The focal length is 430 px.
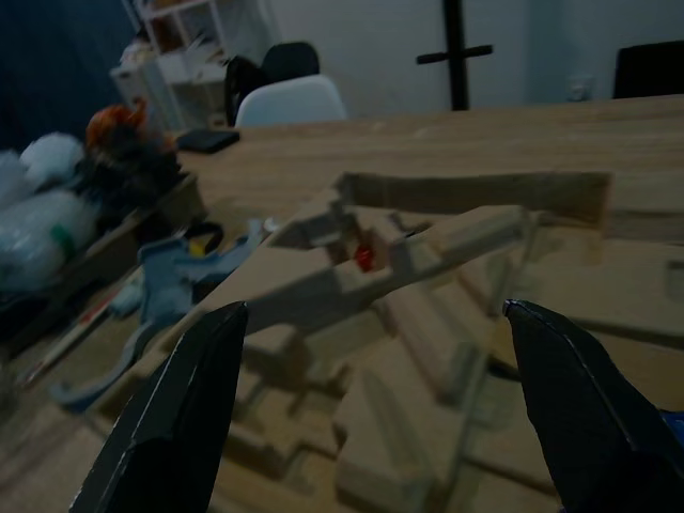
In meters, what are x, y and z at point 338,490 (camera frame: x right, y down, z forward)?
(-0.001, 0.102, 0.185)

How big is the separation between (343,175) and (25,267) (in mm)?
281

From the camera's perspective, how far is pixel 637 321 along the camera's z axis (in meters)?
0.224

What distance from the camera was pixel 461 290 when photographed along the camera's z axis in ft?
0.880

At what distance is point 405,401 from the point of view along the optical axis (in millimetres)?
205

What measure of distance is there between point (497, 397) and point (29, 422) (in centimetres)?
30.2

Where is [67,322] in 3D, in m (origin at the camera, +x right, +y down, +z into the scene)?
(-0.251, 0.065, 0.396)

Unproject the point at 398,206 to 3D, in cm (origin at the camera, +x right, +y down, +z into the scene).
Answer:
(5.1, -4.0, 38.9)

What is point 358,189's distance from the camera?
0.407 m

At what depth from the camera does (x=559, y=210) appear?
32.4 cm

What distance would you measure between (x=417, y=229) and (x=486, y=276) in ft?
0.365

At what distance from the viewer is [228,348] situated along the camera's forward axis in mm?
91

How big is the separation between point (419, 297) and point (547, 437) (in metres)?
0.174

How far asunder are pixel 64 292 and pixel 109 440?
1.335ft

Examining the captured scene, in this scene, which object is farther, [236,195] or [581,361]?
[236,195]

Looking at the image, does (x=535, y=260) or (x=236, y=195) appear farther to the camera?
(x=236, y=195)

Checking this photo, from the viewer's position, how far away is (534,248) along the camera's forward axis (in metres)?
0.302

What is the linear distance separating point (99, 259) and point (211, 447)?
41.1cm

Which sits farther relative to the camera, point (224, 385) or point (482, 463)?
point (482, 463)

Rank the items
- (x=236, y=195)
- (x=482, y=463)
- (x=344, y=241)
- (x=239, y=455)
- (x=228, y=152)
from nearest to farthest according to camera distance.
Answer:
1. (x=482, y=463)
2. (x=239, y=455)
3. (x=344, y=241)
4. (x=236, y=195)
5. (x=228, y=152)

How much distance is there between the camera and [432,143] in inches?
22.18

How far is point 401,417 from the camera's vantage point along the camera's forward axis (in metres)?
0.197

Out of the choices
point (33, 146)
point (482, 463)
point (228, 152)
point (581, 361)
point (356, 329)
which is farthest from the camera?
point (228, 152)
